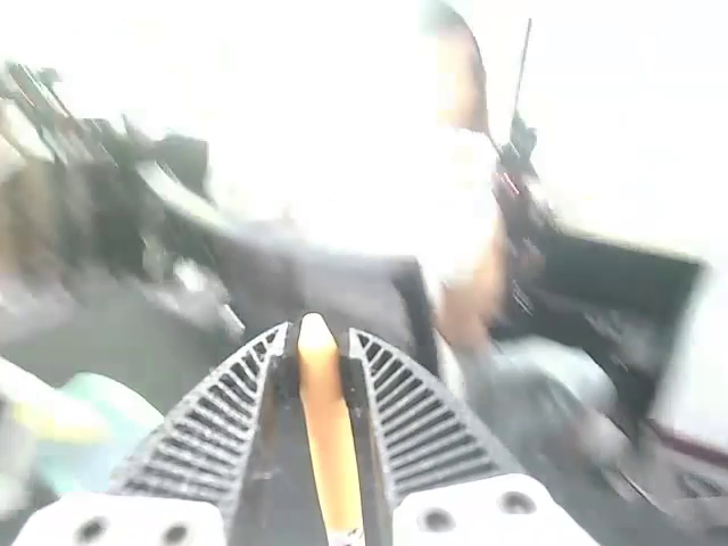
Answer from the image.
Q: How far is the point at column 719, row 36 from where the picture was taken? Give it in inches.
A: 39.9 in
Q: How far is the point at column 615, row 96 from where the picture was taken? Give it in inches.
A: 46.5 in
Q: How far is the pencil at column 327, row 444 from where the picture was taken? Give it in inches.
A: 5.3 in
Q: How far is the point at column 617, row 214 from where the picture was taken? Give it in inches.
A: 48.9 in
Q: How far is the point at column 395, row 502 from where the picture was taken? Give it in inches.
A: 3.2 in
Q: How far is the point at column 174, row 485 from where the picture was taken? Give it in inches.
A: 3.3 in
